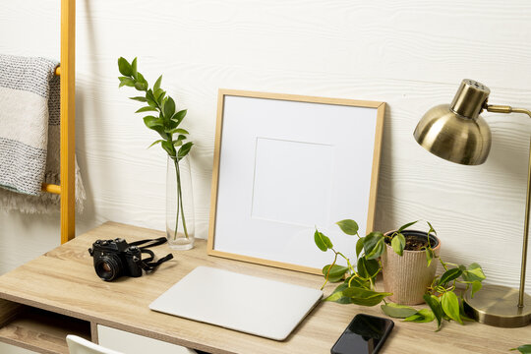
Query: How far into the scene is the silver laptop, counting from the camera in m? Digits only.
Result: 1.87
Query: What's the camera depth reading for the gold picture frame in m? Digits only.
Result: 2.06
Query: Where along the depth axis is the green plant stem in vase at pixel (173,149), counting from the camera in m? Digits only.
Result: 2.07
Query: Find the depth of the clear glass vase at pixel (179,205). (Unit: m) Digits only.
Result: 2.11
